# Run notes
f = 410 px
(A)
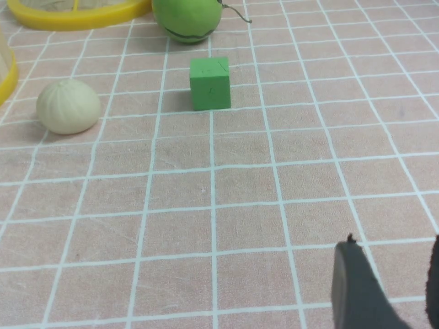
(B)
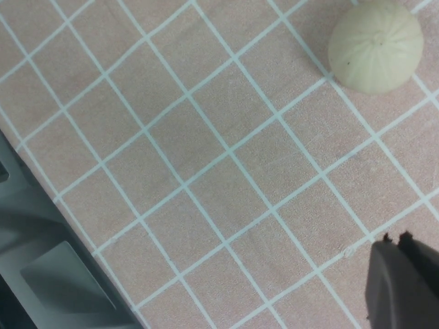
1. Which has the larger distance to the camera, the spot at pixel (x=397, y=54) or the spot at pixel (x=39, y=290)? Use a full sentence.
Looking at the spot at pixel (x=397, y=54) and the spot at pixel (x=39, y=290), the one further back is the spot at pixel (x=39, y=290).
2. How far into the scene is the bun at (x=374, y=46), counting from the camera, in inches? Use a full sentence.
In this image, the depth of the bun at (x=374, y=46) is roughly 8.8 inches.
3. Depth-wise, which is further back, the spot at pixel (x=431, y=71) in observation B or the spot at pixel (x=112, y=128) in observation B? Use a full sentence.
Depth comparison of the spot at pixel (x=431, y=71) in observation B and the spot at pixel (x=112, y=128) in observation B: the farther is the spot at pixel (x=112, y=128) in observation B.
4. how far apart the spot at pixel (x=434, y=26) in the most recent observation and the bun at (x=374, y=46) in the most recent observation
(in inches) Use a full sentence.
Between the spot at pixel (x=434, y=26) in the most recent observation and the bun at (x=374, y=46) in the most recent observation, the distance is 2.4 inches.
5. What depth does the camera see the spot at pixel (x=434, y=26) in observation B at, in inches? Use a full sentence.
The distance between the lens and the spot at pixel (x=434, y=26) in observation B is 9.9 inches.
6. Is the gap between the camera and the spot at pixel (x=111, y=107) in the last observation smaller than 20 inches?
yes
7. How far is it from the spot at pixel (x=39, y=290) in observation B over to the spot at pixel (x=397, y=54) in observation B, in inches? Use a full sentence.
In the real scene, the spot at pixel (x=39, y=290) in observation B and the spot at pixel (x=397, y=54) in observation B are separated by 13.4 inches, point to point.
